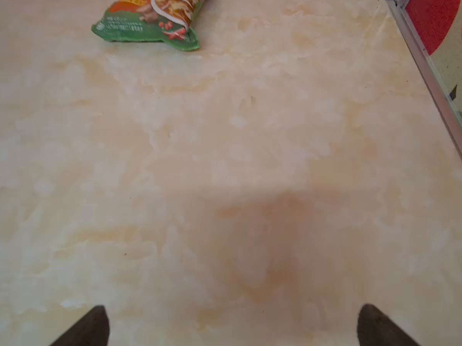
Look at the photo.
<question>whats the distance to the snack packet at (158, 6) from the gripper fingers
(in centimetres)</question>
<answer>Looks like 29 cm.</answer>
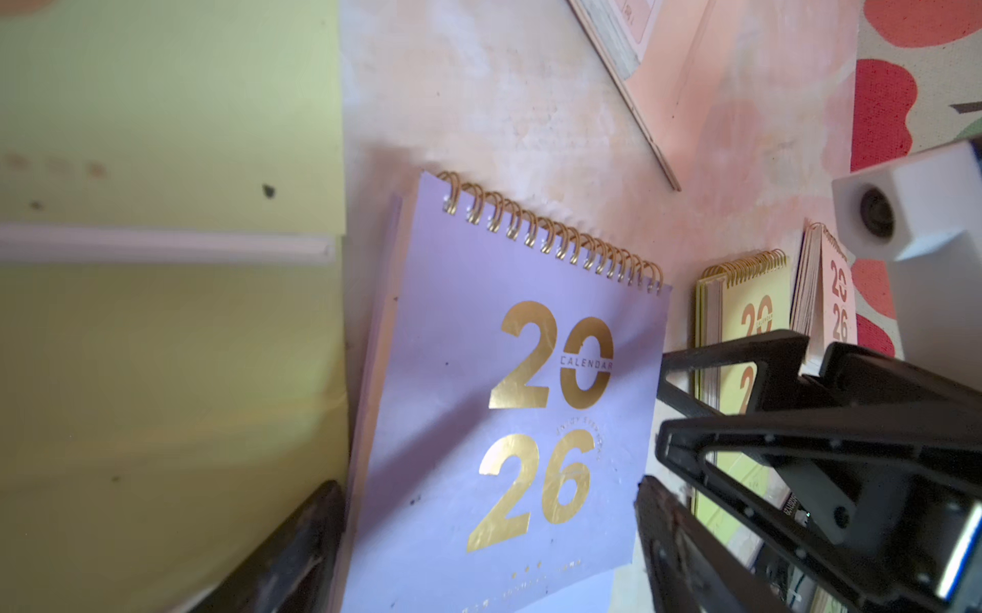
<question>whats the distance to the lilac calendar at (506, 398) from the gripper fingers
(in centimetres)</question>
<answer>Looks like 3 cm.</answer>
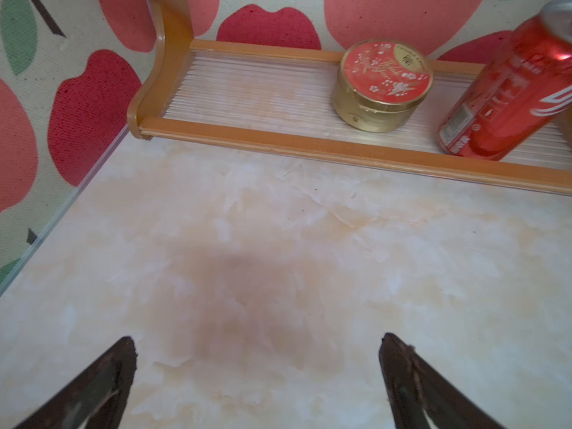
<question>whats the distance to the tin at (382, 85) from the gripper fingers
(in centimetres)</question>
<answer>Looks like 27 cm.</answer>
